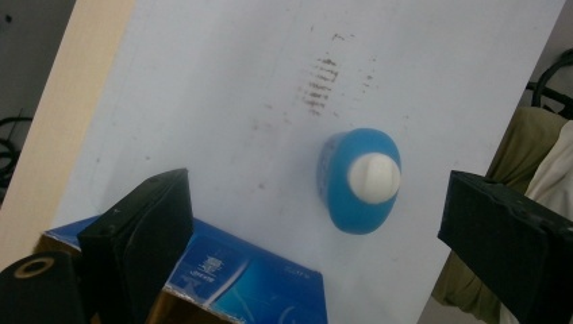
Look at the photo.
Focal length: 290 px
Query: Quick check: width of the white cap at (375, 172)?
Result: About 3.2 cm across.
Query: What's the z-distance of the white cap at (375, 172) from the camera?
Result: Roughly 18.3 cm.
